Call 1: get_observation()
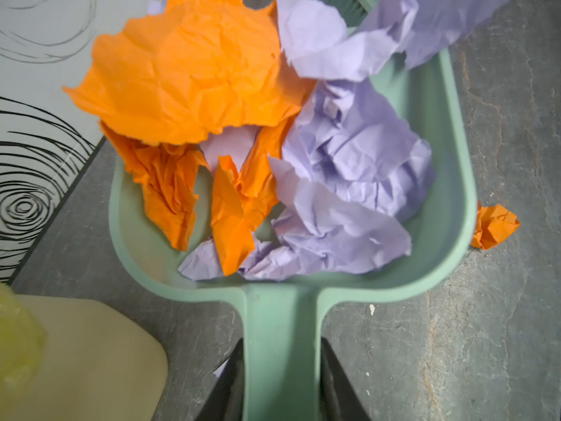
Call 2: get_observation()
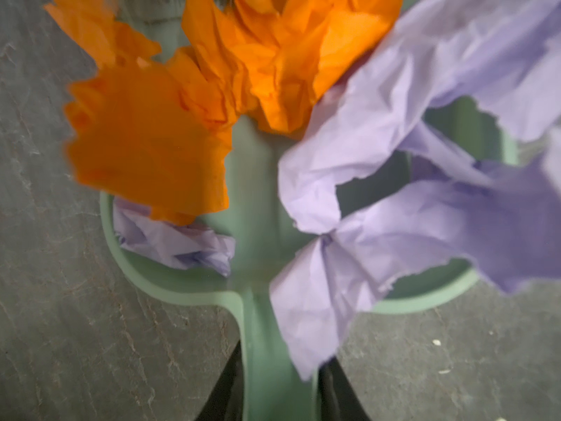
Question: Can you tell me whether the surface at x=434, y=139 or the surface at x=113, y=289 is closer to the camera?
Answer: The surface at x=434, y=139

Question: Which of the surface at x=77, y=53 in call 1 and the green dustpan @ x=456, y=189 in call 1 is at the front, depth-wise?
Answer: The green dustpan @ x=456, y=189 in call 1

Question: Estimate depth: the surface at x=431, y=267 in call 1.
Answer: 7.9 cm

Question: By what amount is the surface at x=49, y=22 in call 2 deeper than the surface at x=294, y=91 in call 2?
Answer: 3.2 cm

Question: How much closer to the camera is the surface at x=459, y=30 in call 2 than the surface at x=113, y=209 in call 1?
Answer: 4.4 cm

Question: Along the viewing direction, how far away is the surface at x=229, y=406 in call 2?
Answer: 6.1 cm

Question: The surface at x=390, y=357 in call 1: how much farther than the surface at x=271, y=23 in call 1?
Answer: 16.4 cm

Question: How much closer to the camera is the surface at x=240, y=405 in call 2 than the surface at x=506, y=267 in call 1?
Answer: 20.3 cm

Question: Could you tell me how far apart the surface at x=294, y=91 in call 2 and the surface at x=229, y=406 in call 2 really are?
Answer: 9.2 cm

